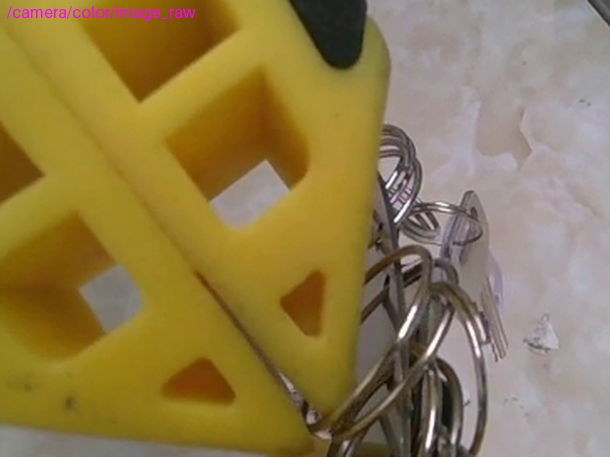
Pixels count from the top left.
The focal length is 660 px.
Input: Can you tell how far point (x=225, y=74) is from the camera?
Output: roughly 5.6 centimetres
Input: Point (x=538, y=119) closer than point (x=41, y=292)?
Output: no
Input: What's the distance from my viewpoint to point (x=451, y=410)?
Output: roughly 6.9 centimetres
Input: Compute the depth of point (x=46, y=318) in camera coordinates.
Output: roughly 6.4 centimetres
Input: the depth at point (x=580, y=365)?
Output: roughly 25.7 centimetres
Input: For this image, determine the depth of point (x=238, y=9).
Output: roughly 5.5 centimetres
